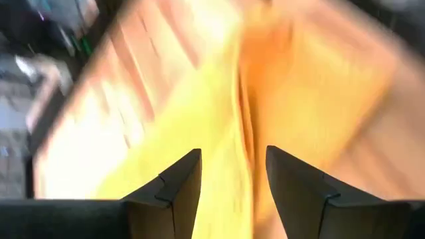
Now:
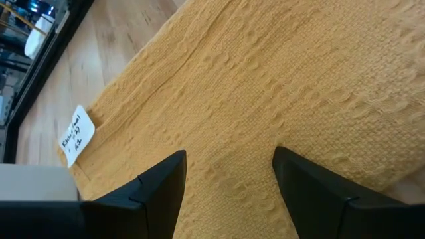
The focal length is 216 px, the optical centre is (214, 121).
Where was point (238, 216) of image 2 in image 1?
out of view
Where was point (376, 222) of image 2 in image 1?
on the gripper
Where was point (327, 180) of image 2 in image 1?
on the gripper
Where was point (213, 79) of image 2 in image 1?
hidden
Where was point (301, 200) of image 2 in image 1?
on the gripper
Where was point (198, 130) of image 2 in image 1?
hidden
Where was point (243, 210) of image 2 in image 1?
out of view
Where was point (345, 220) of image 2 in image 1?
on the gripper
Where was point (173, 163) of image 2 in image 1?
on the gripper
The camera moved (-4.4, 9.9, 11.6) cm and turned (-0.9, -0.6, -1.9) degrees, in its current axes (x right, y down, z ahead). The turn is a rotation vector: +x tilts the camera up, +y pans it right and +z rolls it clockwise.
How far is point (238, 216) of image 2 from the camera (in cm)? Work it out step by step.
Same point in image 1: out of view, so can't triangulate
Depth by eye ≈ 12.3 cm
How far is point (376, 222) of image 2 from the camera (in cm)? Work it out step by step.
Same point in image 1: it moves with the camera, so can't triangulate
Depth by eye ≈ 5.0 cm
